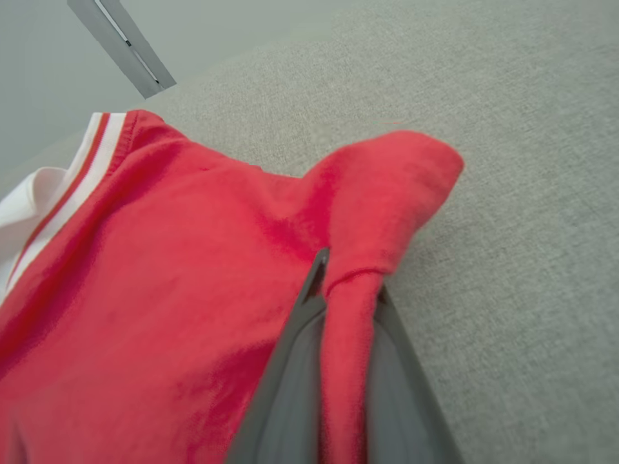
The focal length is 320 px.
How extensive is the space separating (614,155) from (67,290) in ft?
0.83

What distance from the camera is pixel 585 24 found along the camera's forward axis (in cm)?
18.0

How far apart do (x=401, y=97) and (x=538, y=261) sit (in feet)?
0.41

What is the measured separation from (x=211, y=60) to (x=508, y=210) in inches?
27.35

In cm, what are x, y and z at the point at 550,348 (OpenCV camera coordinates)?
(7.7, 3.7, 9.4)

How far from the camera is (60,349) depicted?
136mm

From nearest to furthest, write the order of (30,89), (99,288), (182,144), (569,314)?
1. (569,314)
2. (99,288)
3. (182,144)
4. (30,89)

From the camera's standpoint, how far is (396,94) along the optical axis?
19.4 centimetres

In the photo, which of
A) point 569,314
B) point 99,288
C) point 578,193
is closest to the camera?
point 569,314

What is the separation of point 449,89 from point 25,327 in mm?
247

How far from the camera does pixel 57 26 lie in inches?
22.07

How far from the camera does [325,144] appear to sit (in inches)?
7.31

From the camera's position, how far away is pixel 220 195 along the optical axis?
0.491ft

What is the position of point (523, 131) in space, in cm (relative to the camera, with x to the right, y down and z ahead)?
(10.3, -4.9, 14.5)

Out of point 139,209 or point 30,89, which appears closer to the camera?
point 139,209

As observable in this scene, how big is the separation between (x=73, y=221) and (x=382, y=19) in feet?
0.92

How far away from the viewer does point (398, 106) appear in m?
0.19

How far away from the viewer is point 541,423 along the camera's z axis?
86 millimetres

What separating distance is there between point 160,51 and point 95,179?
23.28 inches

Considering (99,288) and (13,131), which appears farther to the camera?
(13,131)

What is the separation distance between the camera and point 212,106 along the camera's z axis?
0.27 m

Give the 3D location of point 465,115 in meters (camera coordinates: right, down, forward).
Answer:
(0.084, -0.063, 0.164)
